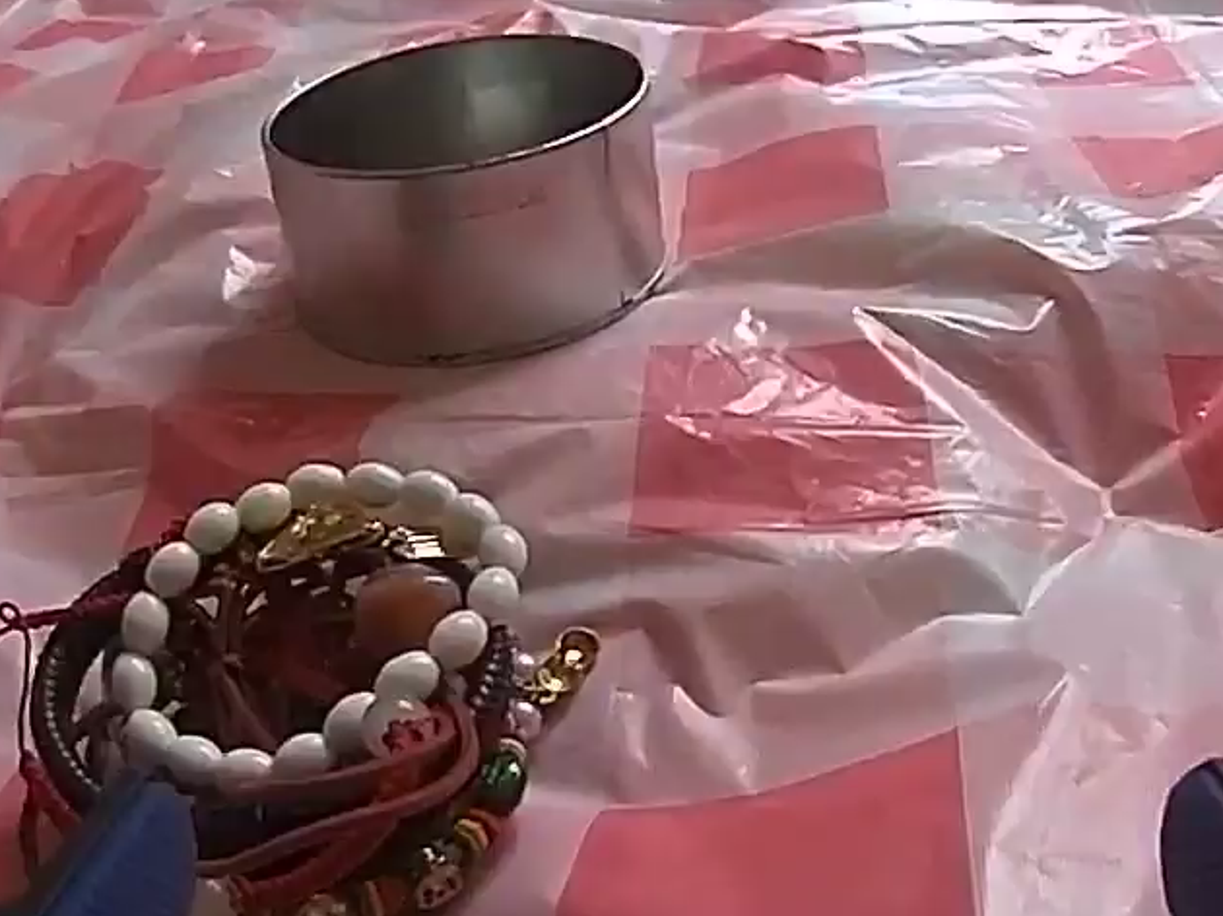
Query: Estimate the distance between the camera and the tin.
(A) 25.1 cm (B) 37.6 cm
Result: A
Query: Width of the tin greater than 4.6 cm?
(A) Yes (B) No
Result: A
